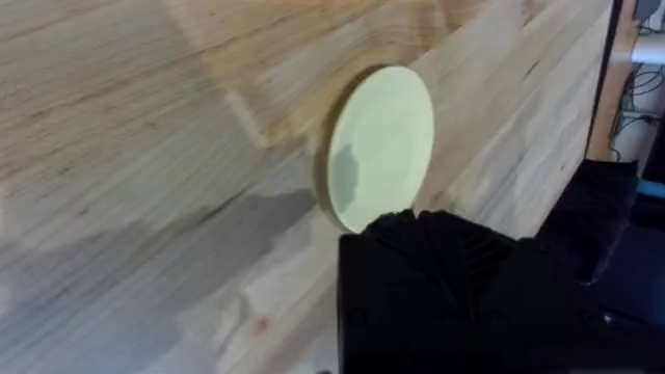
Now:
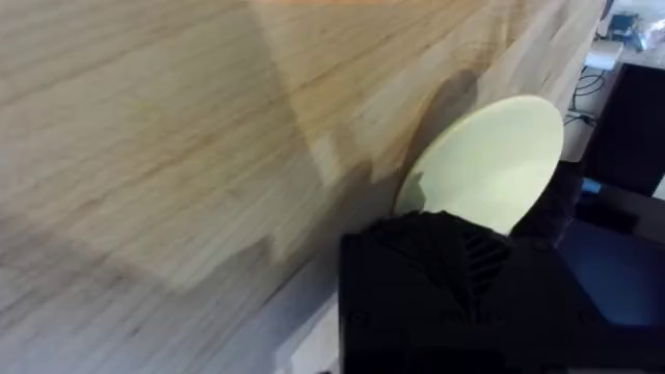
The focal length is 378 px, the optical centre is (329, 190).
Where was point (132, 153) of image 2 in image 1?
[66, 85]
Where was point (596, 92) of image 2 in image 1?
[657, 90]
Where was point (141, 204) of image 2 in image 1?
[77, 120]
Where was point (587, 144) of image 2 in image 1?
[652, 146]
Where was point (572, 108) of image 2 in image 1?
[629, 108]
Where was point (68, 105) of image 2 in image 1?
[20, 51]
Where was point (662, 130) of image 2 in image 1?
out of view
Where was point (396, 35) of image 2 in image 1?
[292, 18]
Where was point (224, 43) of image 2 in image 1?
[125, 19]
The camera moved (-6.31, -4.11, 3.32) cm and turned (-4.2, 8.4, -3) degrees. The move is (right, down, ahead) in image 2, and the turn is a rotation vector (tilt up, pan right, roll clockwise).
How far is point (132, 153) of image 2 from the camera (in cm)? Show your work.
Match in image 1: (66, 85)
Lens distortion: small
Corrected for the turn = (66, 85) rotated by (4.2, -8.4, 3) degrees = (-27, 21)
Parallax in x = -27 - 132 = -159 px
Pixels from centre = -27 - 329 = -356 px
Depth = (focal length * move right - pixels from centre * move ahead) / parallax = (378 * (-6.31) - (-356) * 3.32) / (-159) = (-2385.18 - (-1181.92)) / (-159) = -1203.26 / (-159) = 7.6 cm
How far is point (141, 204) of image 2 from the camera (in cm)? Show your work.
Match in image 1: (77, 120)
Lens distortion: small
Corrected for the turn = (77, 120) rotated by (4.2, -8.4, 3) degrees = (-13, 64)
Parallax in x = -13 - 141 = -154 px
Pixels from centre = -13 - 329 = -342 px
Depth = (focal length * move right - pixels from centre * move ahead) / parallax = (378 * (-6.31) - (-342) * 3.32) / (-154) = (-2385.18 - (-1135.44)) / (-154) = -1249.74 / (-154) = 8.1 cm
